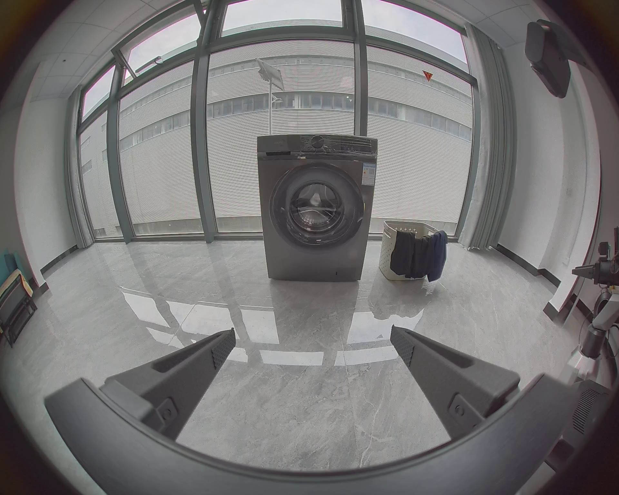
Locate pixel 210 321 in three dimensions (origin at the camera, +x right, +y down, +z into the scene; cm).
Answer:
(-50.0, 37.6, 73.7)

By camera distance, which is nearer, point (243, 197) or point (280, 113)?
point (280, 113)

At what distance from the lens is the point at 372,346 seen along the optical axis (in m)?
0.631

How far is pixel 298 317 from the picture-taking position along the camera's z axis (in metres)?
0.793

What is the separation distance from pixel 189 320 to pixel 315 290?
0.727 meters

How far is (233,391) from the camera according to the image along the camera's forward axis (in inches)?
17.80

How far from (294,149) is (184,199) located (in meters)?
1.527

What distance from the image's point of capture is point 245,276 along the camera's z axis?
3.595 ft

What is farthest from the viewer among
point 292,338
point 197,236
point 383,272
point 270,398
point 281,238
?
point 197,236

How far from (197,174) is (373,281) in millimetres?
1735

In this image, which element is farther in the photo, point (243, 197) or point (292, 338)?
point (243, 197)

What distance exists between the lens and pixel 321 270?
3.308 feet

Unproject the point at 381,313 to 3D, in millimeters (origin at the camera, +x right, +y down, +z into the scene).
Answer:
(379, 347, 803)

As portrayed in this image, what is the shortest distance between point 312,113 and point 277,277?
1396 mm

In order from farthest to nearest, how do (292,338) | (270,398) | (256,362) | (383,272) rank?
(383,272) → (292,338) → (256,362) → (270,398)

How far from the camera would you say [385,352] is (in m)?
0.600

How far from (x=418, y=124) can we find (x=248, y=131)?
164.6cm

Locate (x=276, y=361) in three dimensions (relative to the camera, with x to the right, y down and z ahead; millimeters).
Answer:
(-128, 451, 579)

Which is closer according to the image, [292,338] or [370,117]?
[292,338]

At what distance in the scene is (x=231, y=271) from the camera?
1147mm

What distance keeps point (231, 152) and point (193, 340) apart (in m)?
1.536

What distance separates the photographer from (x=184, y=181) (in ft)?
4.768

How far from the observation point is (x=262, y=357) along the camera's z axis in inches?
23.24
